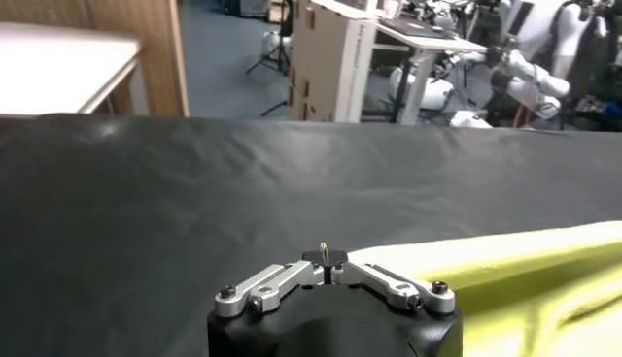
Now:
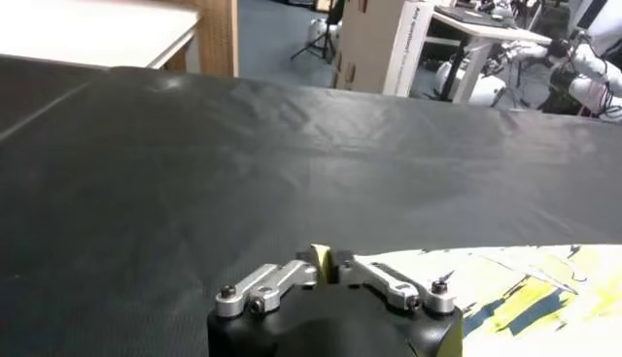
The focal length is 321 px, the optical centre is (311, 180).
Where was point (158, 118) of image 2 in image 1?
[91, 174]
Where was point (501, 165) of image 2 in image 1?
[446, 188]
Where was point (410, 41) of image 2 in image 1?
[358, 57]
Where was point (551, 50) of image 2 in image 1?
[488, 56]
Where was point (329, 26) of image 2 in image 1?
[283, 38]
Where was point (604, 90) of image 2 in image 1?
[537, 90]
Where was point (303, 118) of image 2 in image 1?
[248, 158]
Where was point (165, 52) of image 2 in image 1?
[101, 91]
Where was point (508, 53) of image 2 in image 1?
[452, 59]
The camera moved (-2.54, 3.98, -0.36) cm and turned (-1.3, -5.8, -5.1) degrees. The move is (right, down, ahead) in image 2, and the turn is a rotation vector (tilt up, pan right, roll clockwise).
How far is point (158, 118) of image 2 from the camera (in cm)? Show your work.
Match in image 1: (91, 174)
Lens distortion: small
Corrected for the turn = (91, 174) rotated by (1.3, 5.8, 5.1) degrees = (137, 150)
Parallax in y = 150 − 118 = 32 px
Pixels from centre = 150 − 180 = -30 px
Depth = (focal length × move down − pixels from centre × move ahead) / parallax = (321 × 3.98 − (-30) × (-0.36)) / 32 = (1277.58 − 10.8) / 32 = 1266.78 / 32 = 39.6 cm
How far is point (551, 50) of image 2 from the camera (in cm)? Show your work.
Match in image 1: (488, 56)
Lens distortion: small
Corrected for the turn = (488, 56) rotated by (1.3, 5.8, 5.1) degrees = (547, 58)
Parallax in y = 58 − 50 = 8 px, too small to triangulate
Depth by eye ≈ 143.7 cm
